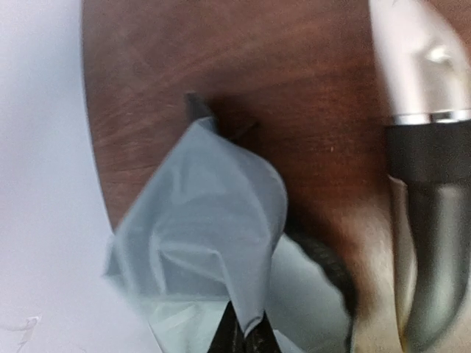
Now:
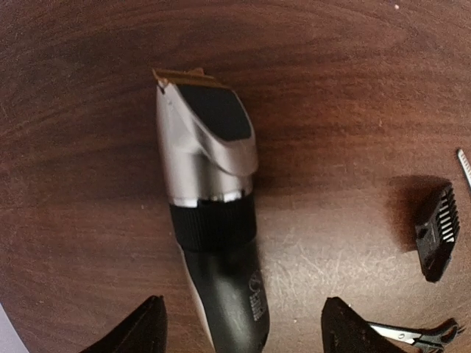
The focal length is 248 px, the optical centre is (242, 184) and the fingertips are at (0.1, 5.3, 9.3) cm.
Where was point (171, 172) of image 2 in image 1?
[388, 83]
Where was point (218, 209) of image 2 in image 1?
[449, 127]
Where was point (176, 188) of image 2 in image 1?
[396, 101]
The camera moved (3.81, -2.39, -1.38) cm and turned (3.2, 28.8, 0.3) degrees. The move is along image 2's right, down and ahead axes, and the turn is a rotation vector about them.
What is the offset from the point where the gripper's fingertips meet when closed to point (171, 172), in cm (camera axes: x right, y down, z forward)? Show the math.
Same point in image 1: (388, 83)
Lens distortion: too large to triangulate
Depth ≈ 9.6 cm
Right of the camera = (x - centre x) × depth / focal length = (171 - 242) × 9.6 / 248 = -2.7 cm
Down from the camera = (y - centre y) × depth / focal length = (172 - 184) × 9.6 / 248 = -0.5 cm
From the fingertips = (right, down, depth) - fingertips = (-2.7, -0.5, 9.6) - (0.1, 5.3, 9.3) = (-2.8, -5.8, 0.3) cm
Between the fingers? no
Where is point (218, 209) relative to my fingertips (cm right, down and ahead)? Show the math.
Same point in image 1: (449, 127)
Lens distortion: too large to triangulate
Depth ≈ 9.6 cm
Right of the camera = (x - centre x) × depth / focal length = (218 - 242) × 9.6 / 248 = -0.9 cm
Down from the camera = (y - centre y) × depth / focal length = (209 - 184) × 9.6 / 248 = 1.0 cm
From the fingertips = (right, down, depth) - fingertips = (-0.9, 1.0, 9.6) - (0.1, 5.3, 9.3) = (-1.0, -4.3, 0.3) cm
Between the fingers? no
